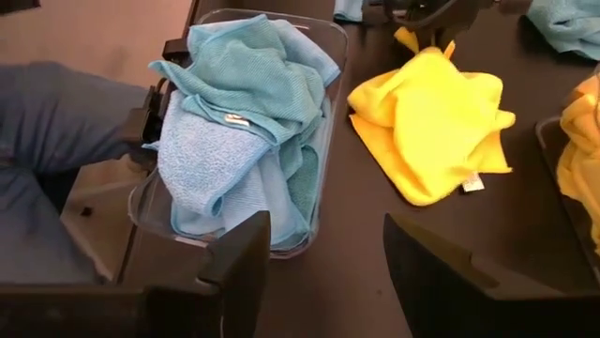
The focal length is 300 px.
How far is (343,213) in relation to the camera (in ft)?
1.207

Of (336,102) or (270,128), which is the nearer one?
(270,128)

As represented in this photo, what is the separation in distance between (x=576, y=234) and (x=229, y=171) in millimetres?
394

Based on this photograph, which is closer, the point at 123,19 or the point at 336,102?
the point at 336,102

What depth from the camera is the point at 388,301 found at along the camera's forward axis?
13.06 inches

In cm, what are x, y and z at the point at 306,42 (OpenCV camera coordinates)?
(0.4, -13.9, 32.8)

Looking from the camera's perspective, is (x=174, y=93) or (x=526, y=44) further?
(x=526, y=44)

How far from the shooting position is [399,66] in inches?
17.21

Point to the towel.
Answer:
(441,141)

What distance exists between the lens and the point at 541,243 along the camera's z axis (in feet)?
1.134

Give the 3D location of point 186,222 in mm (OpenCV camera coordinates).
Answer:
(-110, 49, 287)

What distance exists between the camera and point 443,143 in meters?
0.365

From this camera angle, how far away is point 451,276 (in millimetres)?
68

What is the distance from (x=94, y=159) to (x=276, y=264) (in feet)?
2.141

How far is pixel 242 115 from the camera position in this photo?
284 mm

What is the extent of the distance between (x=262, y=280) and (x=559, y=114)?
48.1cm

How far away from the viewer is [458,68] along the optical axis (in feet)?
1.413
